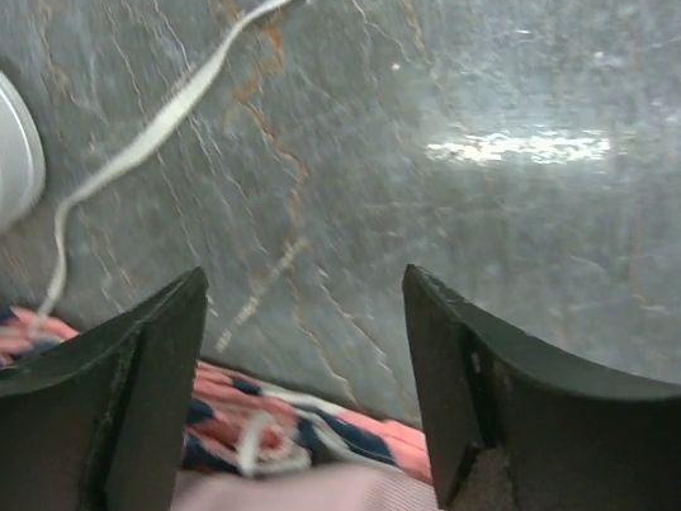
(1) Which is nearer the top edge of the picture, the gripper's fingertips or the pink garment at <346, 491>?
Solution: The gripper's fingertips.
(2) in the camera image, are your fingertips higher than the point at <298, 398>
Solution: Yes.
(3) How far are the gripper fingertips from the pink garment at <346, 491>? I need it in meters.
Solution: 0.115 m.
